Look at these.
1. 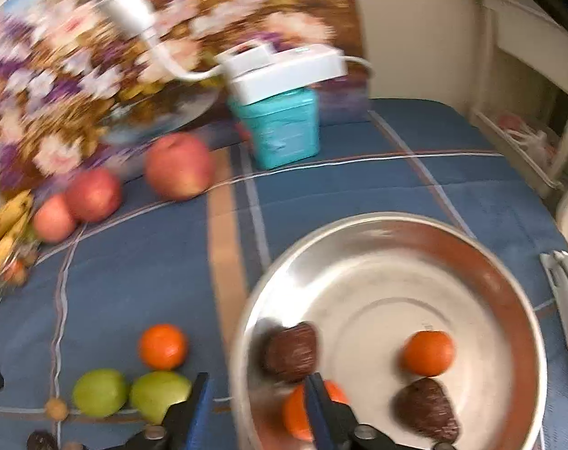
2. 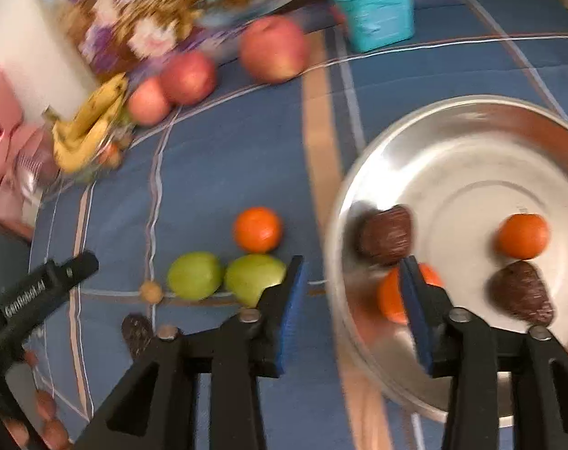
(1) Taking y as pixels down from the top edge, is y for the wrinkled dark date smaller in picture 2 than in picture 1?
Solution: yes
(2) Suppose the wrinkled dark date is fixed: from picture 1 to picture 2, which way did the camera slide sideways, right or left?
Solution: left
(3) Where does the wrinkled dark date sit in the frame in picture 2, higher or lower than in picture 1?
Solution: higher
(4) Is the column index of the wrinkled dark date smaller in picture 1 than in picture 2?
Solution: yes
